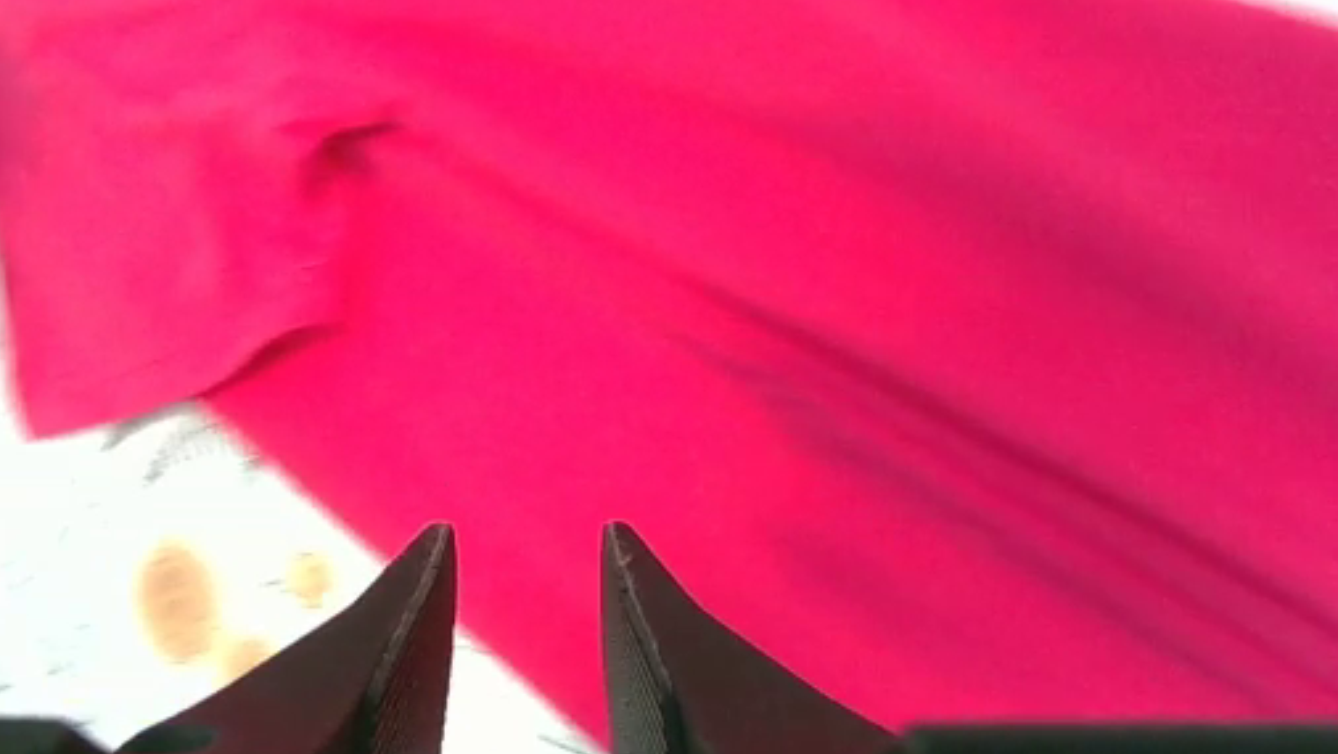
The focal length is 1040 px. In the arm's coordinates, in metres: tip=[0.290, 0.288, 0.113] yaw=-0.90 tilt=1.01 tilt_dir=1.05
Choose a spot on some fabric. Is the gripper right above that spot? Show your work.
Fabric: at (561, 165)
Where the gripper would land: (749, 511)
Offset right in the image: about -0.043 m
Offset up in the image: about 0.083 m
Image right, in the arm's axes = (cos(yaw), sin(yaw)) = (cos(-0.90), sin(-0.90)) = (0.622, -0.783)
Image up, in the arm's axes = (-sin(yaw), cos(yaw)) = (0.783, 0.622)
Move = offset right * image right + offset up * image up = -0.043 * (0.622, -0.783) + 0.083 * (0.783, 0.622) = (0.038, 0.085) m
Target = tip + move = (0.290, 0.288) + (0.038, 0.085) = (0.328, 0.373) m
Distance to move = sqrt(0.038^2 + 0.085^2) = 0.093 m
Lined up (within 0.02 m)? 0.093 >= 0.02, so no
